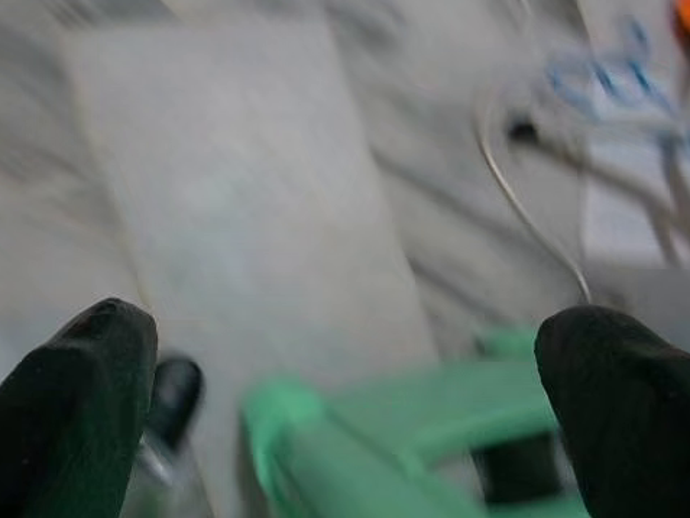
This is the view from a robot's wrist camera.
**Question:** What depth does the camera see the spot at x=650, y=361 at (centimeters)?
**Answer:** 7.7 centimetres.

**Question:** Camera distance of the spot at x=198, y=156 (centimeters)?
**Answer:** It's roughly 63.2 centimetres from the lens.

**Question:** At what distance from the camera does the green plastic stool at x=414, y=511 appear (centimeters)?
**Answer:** It's about 29.0 centimetres away.

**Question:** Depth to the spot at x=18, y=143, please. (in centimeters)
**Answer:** 58.5 centimetres from the camera.

